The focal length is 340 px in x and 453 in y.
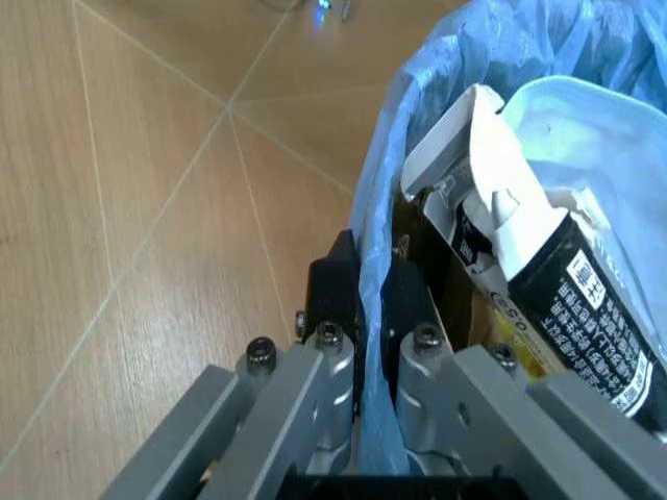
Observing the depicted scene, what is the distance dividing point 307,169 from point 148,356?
0.232 m

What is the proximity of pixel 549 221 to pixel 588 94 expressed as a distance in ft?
0.213

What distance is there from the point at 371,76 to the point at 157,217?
32.9 centimetres

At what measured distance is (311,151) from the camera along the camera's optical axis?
0.428 metres

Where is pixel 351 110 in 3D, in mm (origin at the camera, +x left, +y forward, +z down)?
(-30, 468, -147)

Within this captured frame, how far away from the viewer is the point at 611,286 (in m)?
0.094

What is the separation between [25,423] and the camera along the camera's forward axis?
26.5 cm

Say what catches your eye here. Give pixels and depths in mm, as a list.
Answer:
- blue bag [500,63]: 125 mm
- torn white-and-black carton [542,251]: 86 mm

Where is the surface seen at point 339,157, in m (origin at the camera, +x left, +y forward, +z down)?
(-0.012, 0.437, -0.092)

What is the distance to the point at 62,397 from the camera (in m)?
0.277

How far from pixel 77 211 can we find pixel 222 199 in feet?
0.445

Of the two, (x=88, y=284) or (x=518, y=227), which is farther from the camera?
(x=88, y=284)

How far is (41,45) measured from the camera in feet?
1.202

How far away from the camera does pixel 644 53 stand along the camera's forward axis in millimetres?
134

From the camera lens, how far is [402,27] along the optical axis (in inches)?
21.82

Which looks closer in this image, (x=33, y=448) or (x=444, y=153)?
(x=444, y=153)

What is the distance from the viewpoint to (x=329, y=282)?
0.340 ft

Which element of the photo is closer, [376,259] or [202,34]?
[376,259]
